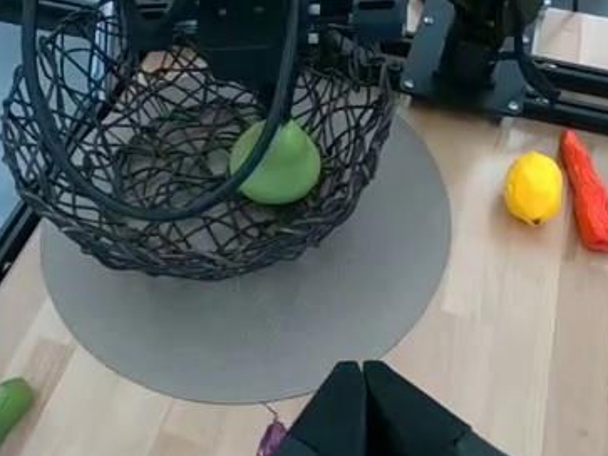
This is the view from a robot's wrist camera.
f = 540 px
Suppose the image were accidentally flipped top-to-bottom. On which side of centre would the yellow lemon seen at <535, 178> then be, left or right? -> right
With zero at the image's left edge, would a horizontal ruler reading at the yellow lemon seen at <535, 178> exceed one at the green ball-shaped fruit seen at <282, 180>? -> yes
